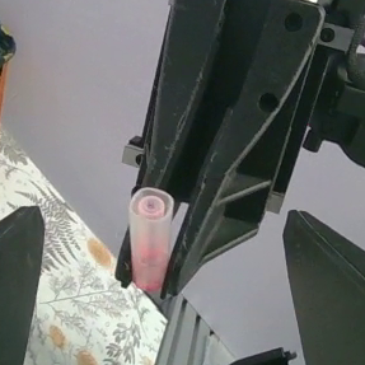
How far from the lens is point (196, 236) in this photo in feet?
0.618

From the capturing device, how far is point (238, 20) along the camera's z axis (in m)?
0.224

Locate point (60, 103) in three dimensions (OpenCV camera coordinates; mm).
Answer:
(-164, -106, 726)

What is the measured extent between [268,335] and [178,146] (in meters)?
0.636

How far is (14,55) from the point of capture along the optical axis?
71.5 centimetres

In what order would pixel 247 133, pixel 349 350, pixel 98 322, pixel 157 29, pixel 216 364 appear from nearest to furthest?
pixel 349 350 < pixel 247 133 < pixel 98 322 < pixel 157 29 < pixel 216 364

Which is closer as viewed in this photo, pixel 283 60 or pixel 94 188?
pixel 283 60

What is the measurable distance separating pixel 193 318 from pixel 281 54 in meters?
0.602

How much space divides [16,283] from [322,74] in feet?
0.538

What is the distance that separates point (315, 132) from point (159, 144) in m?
0.133

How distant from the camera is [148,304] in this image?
26.83 inches

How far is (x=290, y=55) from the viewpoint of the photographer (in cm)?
21.1

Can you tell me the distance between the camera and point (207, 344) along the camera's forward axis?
0.754 metres

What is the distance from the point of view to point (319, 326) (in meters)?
0.118

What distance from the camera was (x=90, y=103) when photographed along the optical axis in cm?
72.2

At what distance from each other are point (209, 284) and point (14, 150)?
12.86 inches

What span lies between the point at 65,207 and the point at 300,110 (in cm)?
46.9

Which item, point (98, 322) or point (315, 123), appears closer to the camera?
point (315, 123)

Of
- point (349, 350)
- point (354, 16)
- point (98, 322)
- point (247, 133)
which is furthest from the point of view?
point (98, 322)

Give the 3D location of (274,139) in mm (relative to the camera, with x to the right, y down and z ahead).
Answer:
(39, -19, 231)

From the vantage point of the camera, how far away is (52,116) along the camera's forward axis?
2.399ft

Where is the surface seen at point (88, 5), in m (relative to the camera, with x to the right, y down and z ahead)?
(-0.122, -0.228, 0.691)
